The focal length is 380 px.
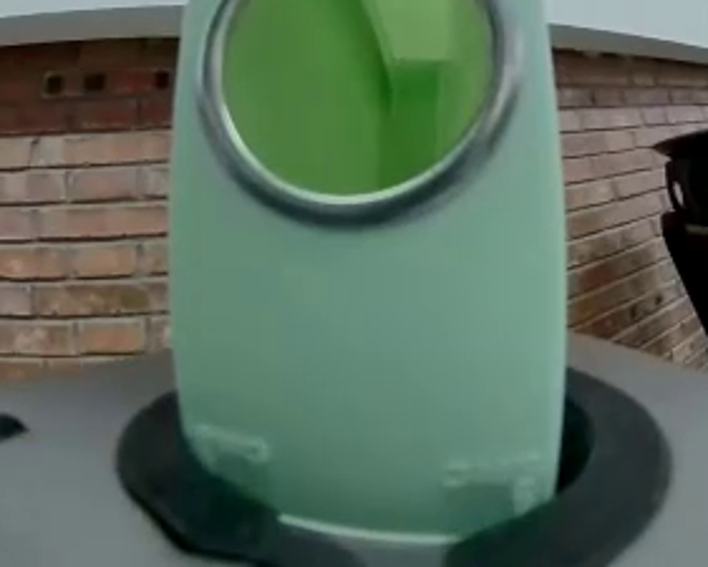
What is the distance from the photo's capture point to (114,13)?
406mm

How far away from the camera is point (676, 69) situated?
806mm

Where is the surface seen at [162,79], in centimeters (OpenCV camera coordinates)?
(-33.4, -31.4, 54.4)

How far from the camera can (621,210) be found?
0.77 metres

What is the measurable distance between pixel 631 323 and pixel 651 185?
359 millimetres

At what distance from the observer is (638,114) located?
2.533 feet

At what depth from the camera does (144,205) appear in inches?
22.32

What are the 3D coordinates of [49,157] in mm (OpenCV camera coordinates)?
(-504, -159, 523)

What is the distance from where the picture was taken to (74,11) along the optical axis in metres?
0.38

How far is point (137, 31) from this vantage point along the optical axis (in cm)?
46.2

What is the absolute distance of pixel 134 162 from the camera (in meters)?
0.56

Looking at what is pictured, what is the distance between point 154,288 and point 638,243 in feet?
3.32

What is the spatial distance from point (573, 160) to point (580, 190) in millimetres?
70

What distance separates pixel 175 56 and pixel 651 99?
118.3 cm

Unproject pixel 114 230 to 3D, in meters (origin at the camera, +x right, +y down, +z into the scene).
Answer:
(-0.375, -0.059, 0.562)

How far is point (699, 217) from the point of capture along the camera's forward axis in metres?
0.51

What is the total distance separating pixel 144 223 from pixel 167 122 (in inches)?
6.53
